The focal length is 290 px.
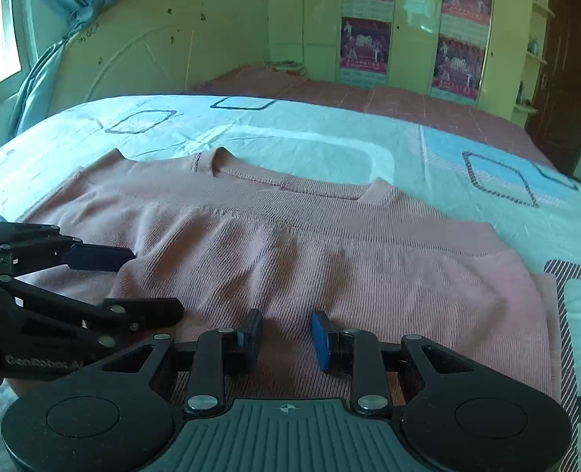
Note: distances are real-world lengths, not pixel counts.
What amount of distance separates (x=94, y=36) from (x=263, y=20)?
1.556m

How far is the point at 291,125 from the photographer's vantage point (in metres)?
0.384

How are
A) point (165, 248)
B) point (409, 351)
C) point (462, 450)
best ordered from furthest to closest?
point (165, 248)
point (409, 351)
point (462, 450)

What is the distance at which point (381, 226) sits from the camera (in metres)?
0.221

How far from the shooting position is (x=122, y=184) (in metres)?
0.271

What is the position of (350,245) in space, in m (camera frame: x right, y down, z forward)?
(0.043, 0.007, 0.204)

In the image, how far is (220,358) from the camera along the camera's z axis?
75 millimetres

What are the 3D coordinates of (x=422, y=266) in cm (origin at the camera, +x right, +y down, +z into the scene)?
(9.4, 2.1, 18.8)

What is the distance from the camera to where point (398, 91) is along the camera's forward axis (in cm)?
146.2

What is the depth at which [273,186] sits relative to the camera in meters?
0.269

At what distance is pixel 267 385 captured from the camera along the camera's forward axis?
0.409ft

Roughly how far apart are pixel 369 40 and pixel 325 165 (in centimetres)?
212.6

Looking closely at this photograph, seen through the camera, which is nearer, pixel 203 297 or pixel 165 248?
pixel 203 297

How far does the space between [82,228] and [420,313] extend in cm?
28.5

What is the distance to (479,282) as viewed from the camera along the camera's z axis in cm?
17.5

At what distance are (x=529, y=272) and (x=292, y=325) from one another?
0.206 meters

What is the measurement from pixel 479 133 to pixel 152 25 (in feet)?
5.110

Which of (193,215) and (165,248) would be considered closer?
(165,248)

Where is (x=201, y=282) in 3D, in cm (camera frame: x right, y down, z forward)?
(-5.7, 2.9, 17.6)

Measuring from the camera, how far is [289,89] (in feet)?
4.996

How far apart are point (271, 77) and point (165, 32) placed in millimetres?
738

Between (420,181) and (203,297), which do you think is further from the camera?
(420,181)

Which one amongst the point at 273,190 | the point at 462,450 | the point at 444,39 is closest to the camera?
the point at 462,450
